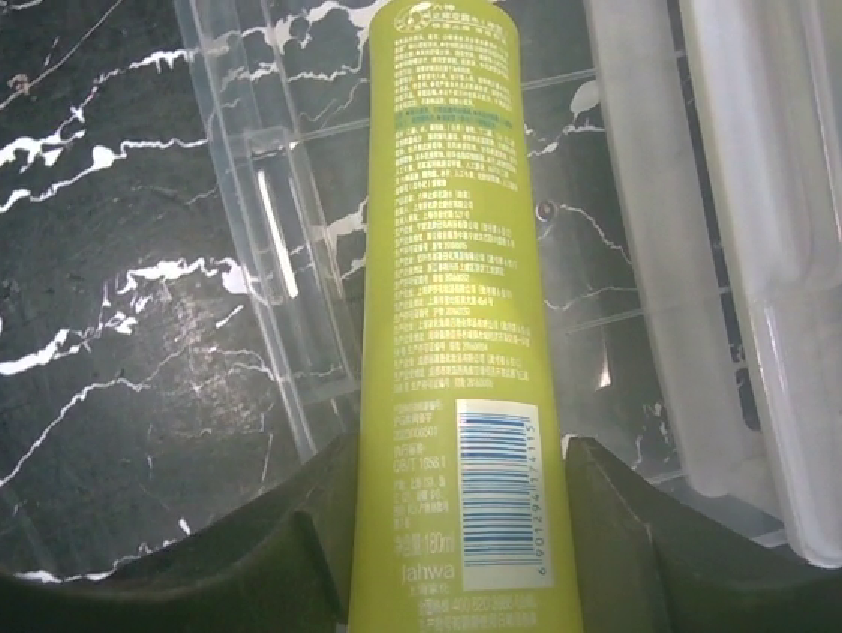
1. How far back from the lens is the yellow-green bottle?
roughly 11.5cm
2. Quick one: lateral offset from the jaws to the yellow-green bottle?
0.1cm to the left
